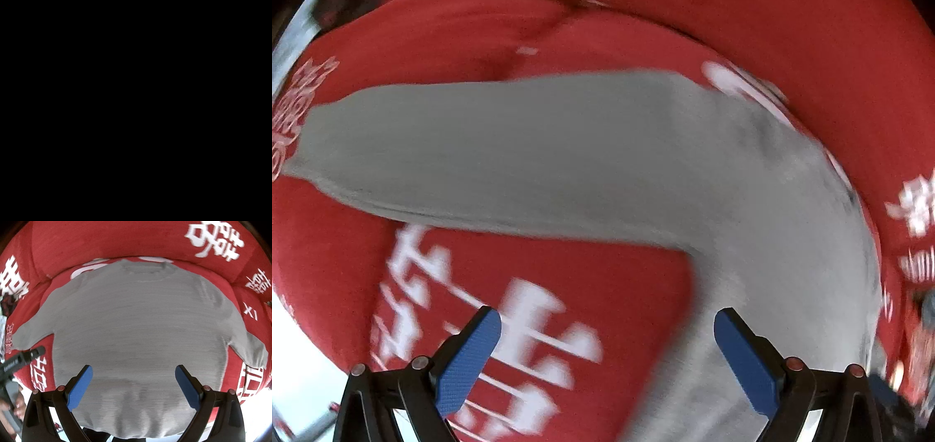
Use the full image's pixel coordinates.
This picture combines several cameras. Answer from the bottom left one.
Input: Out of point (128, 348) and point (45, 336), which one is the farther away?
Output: point (45, 336)
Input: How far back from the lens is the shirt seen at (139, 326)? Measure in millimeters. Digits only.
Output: 202
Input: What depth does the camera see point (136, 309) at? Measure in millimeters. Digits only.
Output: 210
